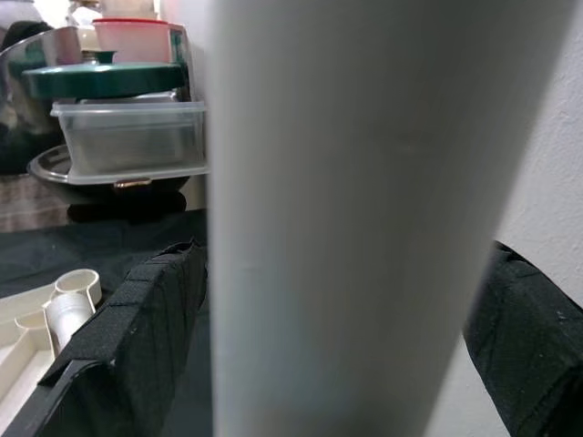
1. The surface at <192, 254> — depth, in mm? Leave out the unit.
92
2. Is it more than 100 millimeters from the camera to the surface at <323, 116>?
no
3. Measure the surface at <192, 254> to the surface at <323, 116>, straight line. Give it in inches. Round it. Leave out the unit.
2
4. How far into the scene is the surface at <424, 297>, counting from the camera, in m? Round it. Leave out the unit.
0.06
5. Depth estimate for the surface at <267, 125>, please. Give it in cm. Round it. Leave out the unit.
5
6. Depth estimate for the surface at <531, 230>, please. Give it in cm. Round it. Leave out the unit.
21
